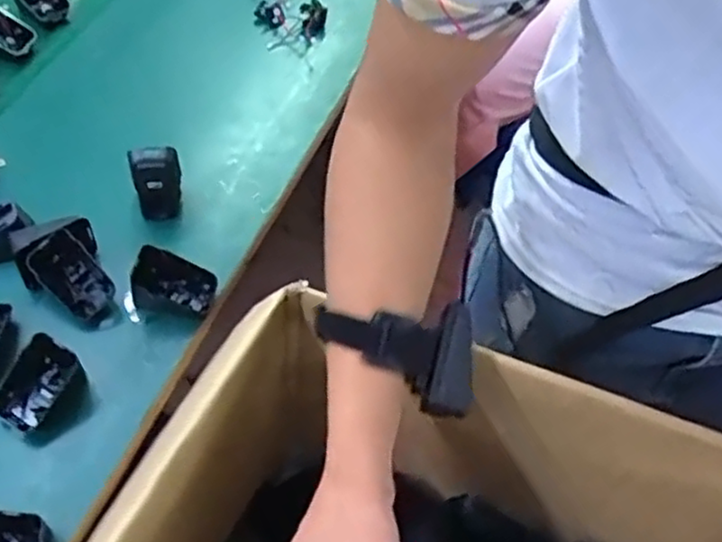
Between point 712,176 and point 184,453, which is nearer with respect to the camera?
point 712,176

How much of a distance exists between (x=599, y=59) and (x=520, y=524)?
0.405 m

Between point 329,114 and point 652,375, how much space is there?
1.287ft

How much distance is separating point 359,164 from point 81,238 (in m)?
0.270

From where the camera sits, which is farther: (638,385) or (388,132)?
(638,385)

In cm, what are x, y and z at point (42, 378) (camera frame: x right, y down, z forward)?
(-24.4, 8.1, 51.4)

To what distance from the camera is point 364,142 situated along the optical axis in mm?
441

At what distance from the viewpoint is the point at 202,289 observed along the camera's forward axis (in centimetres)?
58.8

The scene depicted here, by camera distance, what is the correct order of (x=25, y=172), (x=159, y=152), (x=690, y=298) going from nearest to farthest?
(x=690, y=298), (x=159, y=152), (x=25, y=172)

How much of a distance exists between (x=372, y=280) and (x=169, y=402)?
0.227 m

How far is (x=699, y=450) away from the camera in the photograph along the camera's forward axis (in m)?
0.482

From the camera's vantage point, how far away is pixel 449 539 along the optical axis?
64.2 centimetres

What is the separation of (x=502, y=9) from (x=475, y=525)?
472mm

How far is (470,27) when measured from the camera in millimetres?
340

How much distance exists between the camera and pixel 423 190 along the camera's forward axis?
432 mm

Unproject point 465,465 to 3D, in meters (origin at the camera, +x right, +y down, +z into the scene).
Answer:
(0.090, 0.171, 0.626)

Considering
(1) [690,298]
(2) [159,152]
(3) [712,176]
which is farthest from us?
(2) [159,152]

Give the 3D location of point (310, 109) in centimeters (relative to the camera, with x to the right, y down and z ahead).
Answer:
(-5.6, -16.7, 75.9)

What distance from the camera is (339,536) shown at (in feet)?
1.346

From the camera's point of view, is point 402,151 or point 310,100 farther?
point 310,100

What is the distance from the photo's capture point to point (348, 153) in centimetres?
44.5

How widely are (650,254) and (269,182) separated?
1.106 feet

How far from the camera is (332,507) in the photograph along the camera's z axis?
41.4cm
